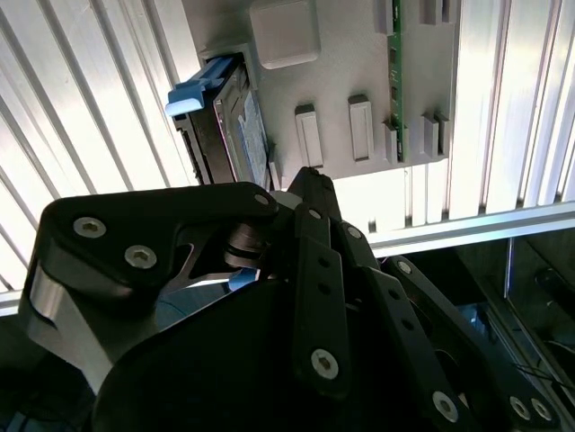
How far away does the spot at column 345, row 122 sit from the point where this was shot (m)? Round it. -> 0.32 m
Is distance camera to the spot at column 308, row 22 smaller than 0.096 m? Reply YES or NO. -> NO
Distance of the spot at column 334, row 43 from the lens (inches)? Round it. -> 11 in
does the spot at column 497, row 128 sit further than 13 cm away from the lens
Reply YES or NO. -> YES
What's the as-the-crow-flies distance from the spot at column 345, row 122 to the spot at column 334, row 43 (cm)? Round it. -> 7 cm
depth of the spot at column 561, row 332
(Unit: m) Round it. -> 1.65 m
